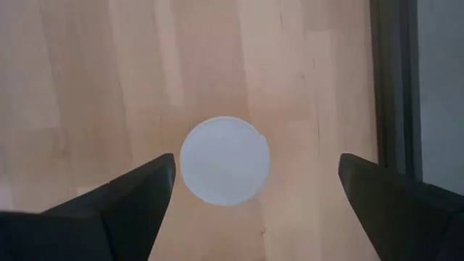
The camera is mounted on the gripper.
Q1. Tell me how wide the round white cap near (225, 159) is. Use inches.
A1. about 1.6 inches

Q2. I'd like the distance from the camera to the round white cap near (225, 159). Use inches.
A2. about 4.2 inches

